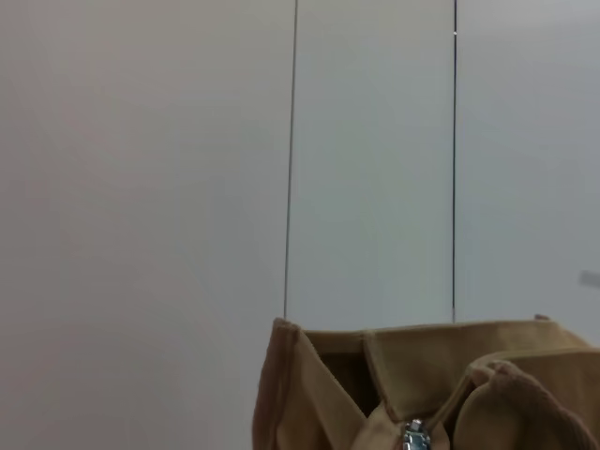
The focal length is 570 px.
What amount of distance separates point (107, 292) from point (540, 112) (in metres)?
0.752

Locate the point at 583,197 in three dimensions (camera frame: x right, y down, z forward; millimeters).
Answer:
(442, -46, 881)

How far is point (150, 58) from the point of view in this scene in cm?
47.3

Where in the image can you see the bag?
(394, 384)

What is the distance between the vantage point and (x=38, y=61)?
15.67 inches

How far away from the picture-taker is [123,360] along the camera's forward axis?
18.17 inches

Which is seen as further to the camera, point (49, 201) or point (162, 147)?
point (162, 147)

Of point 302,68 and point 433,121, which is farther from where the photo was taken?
point 433,121

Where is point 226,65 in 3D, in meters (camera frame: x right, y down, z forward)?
(-0.064, -0.155, 0.545)

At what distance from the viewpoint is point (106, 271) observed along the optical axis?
1.462ft

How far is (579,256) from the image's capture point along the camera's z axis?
88.9cm

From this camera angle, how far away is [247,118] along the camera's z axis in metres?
0.571

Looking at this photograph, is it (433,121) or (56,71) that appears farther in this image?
(433,121)

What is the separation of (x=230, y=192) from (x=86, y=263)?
16.5cm

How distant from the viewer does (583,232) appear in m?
0.884

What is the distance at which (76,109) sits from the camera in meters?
0.421

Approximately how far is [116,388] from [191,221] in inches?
6.01
